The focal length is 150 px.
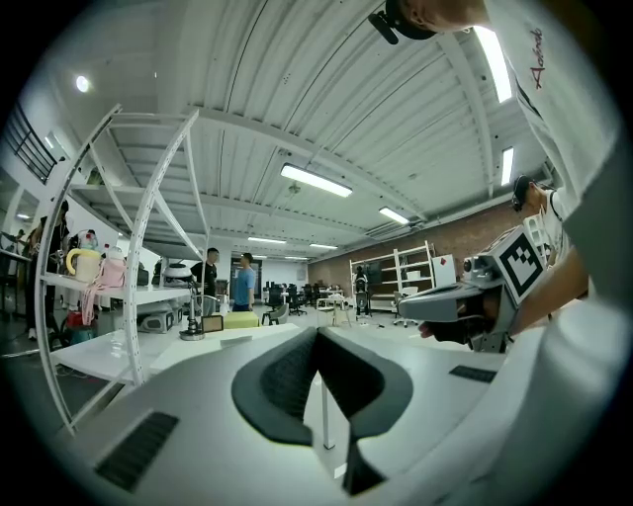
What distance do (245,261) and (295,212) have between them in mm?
1854

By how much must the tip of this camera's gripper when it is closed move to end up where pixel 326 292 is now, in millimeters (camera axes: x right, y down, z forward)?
(425, 1437, 5154)

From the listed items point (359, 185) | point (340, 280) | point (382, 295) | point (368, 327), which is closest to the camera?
point (359, 185)

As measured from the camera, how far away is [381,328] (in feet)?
9.59

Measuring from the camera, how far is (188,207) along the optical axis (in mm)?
1232

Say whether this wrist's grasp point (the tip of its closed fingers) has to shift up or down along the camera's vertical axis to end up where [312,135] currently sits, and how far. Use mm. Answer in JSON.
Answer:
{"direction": "up", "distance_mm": 1555}

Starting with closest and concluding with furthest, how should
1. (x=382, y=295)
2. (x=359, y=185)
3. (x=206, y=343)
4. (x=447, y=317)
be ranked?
(x=447, y=317)
(x=206, y=343)
(x=359, y=185)
(x=382, y=295)

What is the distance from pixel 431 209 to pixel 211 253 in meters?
5.50

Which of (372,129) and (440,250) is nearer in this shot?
(372,129)

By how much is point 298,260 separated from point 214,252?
361.4cm

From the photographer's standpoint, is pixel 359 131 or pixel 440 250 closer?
pixel 359 131

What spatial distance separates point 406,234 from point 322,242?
9.838 ft

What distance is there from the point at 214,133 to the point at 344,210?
10.307 feet

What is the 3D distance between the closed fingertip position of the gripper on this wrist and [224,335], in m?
1.00

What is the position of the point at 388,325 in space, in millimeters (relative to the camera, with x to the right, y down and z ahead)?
(1697, 1735, 3040)

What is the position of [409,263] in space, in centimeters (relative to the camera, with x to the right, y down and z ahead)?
(311.1, 40.8, 439.4)

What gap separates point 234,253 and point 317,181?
4.51 metres

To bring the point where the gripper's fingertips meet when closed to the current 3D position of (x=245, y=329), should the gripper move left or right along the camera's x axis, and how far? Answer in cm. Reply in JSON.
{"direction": "left", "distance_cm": 49.9}

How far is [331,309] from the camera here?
3.54 m

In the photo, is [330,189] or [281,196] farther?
[281,196]

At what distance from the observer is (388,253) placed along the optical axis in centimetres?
490.2

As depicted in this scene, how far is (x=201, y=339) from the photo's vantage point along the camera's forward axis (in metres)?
0.64

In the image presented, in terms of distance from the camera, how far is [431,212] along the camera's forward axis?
3.73 m

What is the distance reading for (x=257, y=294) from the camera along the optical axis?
16.584 ft

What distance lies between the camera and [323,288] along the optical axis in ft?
18.54

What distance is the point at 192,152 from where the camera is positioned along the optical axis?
5.194 feet

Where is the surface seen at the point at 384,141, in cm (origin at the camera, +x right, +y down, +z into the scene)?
(97.3, -153.6, 170.7)
